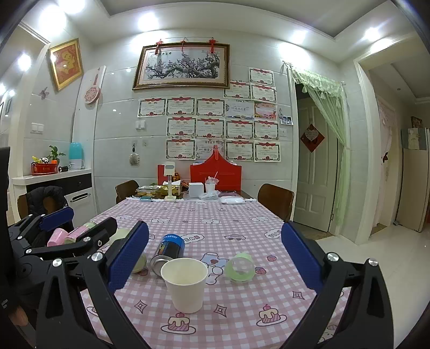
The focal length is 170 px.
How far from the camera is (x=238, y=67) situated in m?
1.430

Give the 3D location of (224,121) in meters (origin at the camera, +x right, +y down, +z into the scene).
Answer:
(0.089, -0.488, 1.477)

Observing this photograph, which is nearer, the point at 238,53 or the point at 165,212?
the point at 165,212

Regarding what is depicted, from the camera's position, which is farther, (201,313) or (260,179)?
(260,179)

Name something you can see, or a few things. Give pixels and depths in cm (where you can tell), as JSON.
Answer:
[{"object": "pink checked table", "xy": [215, 223], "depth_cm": 65.3}, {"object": "blue can", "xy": [168, 251], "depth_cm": 31.6}, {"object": "white paper cup", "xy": [186, 284]}, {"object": "green tape roll", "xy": [239, 267], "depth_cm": 32.7}]

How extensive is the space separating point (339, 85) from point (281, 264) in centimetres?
237.3

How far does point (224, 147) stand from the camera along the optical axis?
1.499 meters

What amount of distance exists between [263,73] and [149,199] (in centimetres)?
160.7

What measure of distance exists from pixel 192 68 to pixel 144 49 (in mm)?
646

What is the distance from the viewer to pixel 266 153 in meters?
1.536

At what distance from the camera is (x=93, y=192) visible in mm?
1408

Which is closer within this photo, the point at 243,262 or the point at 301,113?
the point at 243,262

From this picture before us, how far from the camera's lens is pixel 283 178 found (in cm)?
157.5

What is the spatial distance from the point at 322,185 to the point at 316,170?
8.81 inches

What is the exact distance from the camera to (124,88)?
1.353 meters

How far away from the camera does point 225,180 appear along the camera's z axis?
1.312 m

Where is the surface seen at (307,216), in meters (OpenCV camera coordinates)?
(1.414, 0.626, 2.182)

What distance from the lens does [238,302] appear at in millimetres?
240
